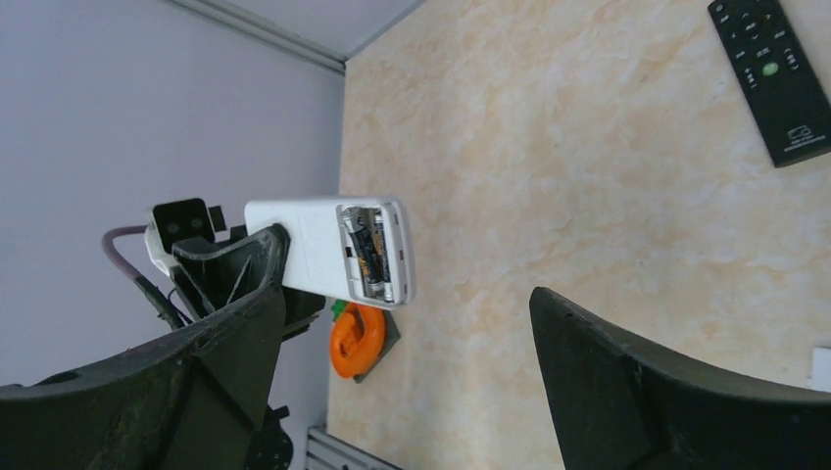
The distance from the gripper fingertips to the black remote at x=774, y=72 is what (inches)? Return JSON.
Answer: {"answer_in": 13.5}
